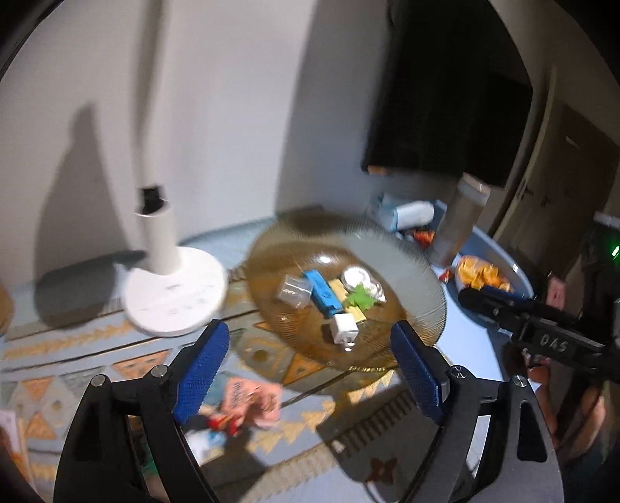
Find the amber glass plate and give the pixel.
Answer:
(419,271)

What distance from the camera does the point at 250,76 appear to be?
0.257 metres

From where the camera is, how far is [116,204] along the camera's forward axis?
0.268 meters

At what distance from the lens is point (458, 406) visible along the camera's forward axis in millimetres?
52

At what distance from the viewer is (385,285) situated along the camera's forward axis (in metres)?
0.387

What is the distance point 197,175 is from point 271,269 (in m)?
0.183

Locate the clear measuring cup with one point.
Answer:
(294, 290)

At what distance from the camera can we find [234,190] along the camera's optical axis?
36.9 centimetres

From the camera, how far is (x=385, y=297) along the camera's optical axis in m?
0.366

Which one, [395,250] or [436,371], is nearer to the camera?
[436,371]

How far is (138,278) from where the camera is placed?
28.5 cm

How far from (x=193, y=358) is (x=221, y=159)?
1.050 ft

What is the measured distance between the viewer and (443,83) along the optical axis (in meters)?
0.288

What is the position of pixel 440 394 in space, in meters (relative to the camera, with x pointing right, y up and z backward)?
(0.045, -0.046, -0.062)

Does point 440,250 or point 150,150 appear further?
point 440,250

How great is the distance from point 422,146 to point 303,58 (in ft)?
0.855

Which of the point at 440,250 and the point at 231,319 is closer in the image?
the point at 231,319

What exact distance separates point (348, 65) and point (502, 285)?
0.546 metres

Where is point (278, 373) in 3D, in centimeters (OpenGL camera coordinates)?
(-3.3, -13.2, -25.0)
